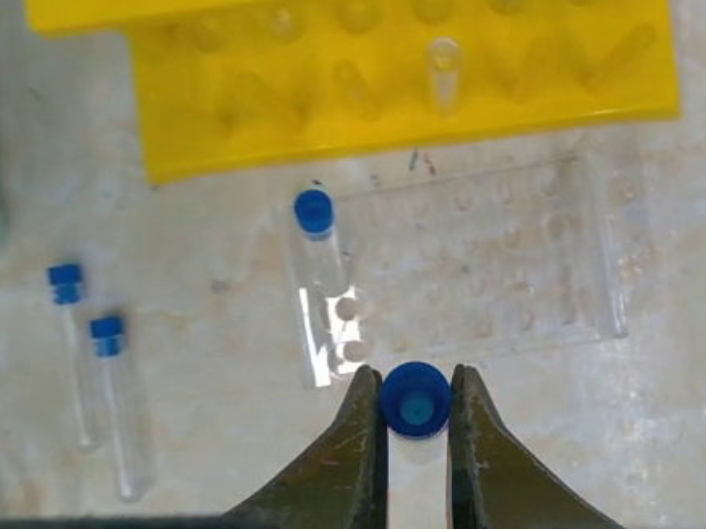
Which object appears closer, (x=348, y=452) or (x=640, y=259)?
(x=348, y=452)

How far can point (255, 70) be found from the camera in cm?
30.7

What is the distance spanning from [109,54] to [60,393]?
0.507 feet

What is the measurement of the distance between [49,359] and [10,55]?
137mm

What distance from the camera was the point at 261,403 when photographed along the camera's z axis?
32.2 cm

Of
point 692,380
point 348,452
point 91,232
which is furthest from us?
point 91,232

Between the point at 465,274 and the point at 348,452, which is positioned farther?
the point at 465,274

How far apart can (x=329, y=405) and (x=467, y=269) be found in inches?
3.43

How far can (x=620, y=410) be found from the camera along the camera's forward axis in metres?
0.30

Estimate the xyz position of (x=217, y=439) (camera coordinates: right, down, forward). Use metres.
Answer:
(-0.060, 0.079, 0.325)

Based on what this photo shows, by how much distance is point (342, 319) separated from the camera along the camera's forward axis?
31.6 cm

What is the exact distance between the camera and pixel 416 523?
313mm

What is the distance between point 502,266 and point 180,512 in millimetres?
185

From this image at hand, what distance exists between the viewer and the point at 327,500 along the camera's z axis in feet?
0.27

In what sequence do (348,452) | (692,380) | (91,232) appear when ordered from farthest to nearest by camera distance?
(91,232) > (692,380) > (348,452)

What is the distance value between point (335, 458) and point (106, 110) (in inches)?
10.80

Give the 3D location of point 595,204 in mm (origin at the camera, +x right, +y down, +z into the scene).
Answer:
(107, -27, 300)

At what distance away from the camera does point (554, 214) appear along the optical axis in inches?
11.90

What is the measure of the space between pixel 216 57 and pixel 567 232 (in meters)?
0.17

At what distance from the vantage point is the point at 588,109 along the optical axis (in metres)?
0.29

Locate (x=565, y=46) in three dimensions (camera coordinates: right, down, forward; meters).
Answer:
(0.090, -0.092, 0.287)

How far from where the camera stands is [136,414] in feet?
1.08

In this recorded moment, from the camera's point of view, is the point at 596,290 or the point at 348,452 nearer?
the point at 348,452
